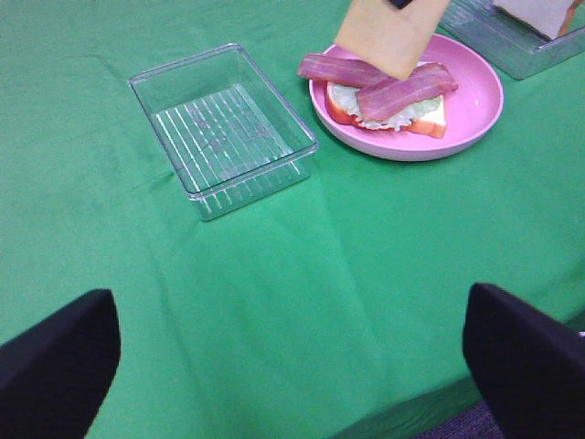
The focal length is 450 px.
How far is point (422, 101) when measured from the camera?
19.29 inches

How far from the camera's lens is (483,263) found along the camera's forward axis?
0.399m

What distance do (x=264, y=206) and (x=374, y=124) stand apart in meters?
0.147

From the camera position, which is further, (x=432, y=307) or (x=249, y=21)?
(x=249, y=21)

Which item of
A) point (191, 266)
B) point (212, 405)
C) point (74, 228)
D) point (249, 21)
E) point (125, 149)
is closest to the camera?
point (212, 405)

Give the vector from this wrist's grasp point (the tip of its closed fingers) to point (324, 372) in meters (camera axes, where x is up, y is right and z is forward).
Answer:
(-0.100, 0.026, 0.224)

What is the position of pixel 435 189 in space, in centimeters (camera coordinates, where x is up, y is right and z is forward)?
(1.0, 14.4, 45.0)

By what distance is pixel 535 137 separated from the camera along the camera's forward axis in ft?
1.613

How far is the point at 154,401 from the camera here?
1.096 ft

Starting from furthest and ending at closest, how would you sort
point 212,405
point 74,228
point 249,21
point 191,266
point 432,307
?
point 249,21
point 74,228
point 191,266
point 432,307
point 212,405

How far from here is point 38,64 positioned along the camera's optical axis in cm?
58.6

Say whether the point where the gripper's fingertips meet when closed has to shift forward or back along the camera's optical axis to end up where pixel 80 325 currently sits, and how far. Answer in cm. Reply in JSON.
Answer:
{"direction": "back", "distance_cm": 2.1}

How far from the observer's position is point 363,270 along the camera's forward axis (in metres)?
0.396

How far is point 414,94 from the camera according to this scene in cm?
48.3

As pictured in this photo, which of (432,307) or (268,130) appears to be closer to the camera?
(432,307)

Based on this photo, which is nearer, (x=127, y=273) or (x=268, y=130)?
(x=127, y=273)

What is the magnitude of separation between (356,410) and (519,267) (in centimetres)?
19.1

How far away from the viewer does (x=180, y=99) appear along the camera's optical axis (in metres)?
0.532

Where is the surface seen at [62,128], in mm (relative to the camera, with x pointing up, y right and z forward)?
(80, -257, 512)

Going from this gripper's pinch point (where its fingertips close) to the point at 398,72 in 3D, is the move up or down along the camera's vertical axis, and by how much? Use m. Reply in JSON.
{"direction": "up", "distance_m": 0.151}

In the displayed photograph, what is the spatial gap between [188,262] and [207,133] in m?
0.162

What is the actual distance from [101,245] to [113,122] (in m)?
0.168

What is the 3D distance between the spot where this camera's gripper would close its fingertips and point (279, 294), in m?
0.268

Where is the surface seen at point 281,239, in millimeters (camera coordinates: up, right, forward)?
(-37, -9, 417)

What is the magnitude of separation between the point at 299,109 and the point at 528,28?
34.4 centimetres

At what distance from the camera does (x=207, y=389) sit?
0.339 metres

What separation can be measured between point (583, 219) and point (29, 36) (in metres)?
0.707
